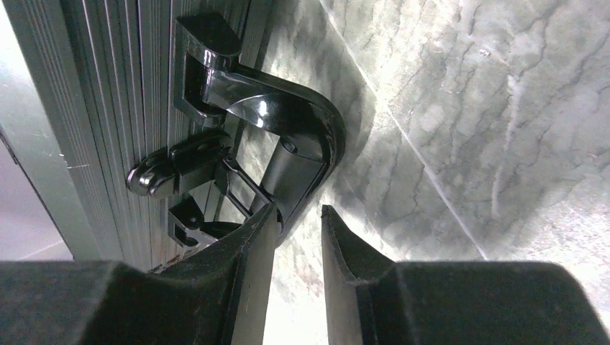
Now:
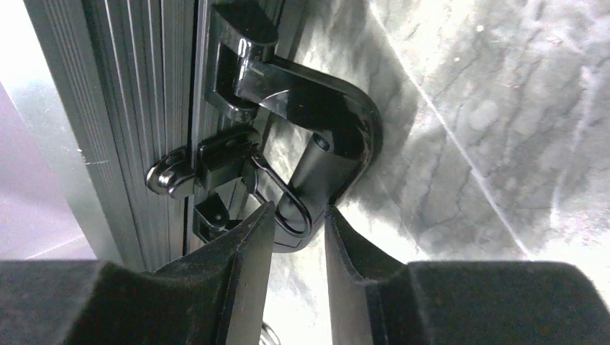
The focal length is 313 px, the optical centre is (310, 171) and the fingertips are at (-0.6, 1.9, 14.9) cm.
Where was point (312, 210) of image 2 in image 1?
[283, 209]
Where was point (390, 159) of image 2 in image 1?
[354, 160]
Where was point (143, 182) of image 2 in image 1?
[124, 184]
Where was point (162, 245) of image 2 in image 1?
[142, 246]
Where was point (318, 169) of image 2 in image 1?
[287, 171]
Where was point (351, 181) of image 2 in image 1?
[319, 181]
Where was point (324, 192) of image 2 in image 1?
[294, 192]
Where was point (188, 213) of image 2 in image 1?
[163, 215]
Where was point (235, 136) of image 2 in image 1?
[206, 141]
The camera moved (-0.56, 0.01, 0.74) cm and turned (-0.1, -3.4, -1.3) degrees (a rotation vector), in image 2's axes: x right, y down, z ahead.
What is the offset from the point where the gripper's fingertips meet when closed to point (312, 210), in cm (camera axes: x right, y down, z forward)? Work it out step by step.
Same point in image 1: (283, 209)
Lens distortion: small
Corrected for the turn = (283, 209) rotated by (0.1, 3.4, 1.3) degrees = (301, 208)
Disparity in x = 301 - 312 = -11 px
Pixels from centre = 301 - 310 = -9 px
Depth = (focal length * move right - pixels from centre * move ahead) / disparity = (313 * (-0.56) - (-9) * 0.74) / (-11) = (-175.28 - (-6.66)) / (-11) = -168.62 / (-11) = 15.3 cm
Right of the camera = (x - centre x) * depth / focal length = (312 - 310) * 15.3 / 313 = 0.1 cm
Down from the camera = (y - centre y) * depth / focal length = (210 - 171) * 15.3 / 313 = 1.9 cm
Offset = (right, down, depth) - fingertips = (0.1, 1.9, 15.3) - (-0.6, 1.9, 14.9) = (0.7, 0.0, 0.4) cm
Between the fingers? yes
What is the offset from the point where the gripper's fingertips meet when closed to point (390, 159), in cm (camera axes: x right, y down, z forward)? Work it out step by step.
Same point in image 1: (354, 160)
Lens distortion: small
Corrected for the turn = (354, 160) rotated by (0.1, 3.4, 1.3) degrees = (373, 161)
Disparity in x = 373 - 390 = -17 px
Pixels from centre = 373 - 310 = 63 px
Depth = (focal length * move right - pixels from centre * move ahead) / disparity = (313 * (-0.56) - 63 * 0.74) / (-17) = (-175.28 - 46.62) / (-17) = -221.9 / (-17) = 13.1 cm
Right of the camera = (x - centre x) * depth / focal length = (390 - 310) * 13.1 / 313 = 3.3 cm
Down from the camera = (y - centre y) * depth / focal length = (159 - 171) * 13.1 / 313 = -0.5 cm
Offset = (right, down, depth) - fingertips = (3.3, -0.5, 13.1) - (-0.6, 1.9, 14.9) = (3.9, -2.4, -1.8) cm
Between the fingers? no
